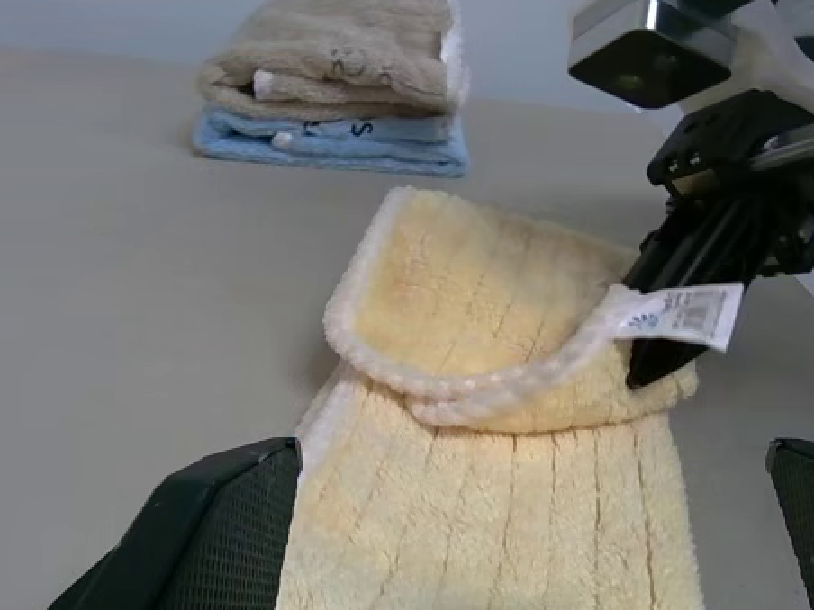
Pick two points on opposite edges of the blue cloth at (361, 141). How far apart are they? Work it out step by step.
Real size: about 15.6 cm
Edge pixels: (195, 130), (465, 148)
Size in pixels = sqrt((465 - 195)^2 + (148 - 130)^2) = 271 px
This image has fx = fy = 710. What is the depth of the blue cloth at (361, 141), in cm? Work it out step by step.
Distance = focal length * real size / size in pixels = 710 * 15.6 / 271 = 40.9 cm
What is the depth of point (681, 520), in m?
0.199
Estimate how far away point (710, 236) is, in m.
0.238
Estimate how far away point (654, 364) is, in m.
0.226
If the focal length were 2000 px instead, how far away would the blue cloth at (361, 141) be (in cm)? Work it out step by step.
Distance = focal length * real size / size in pixels = 2000 * 15.6 / 271 = 115.1 cm
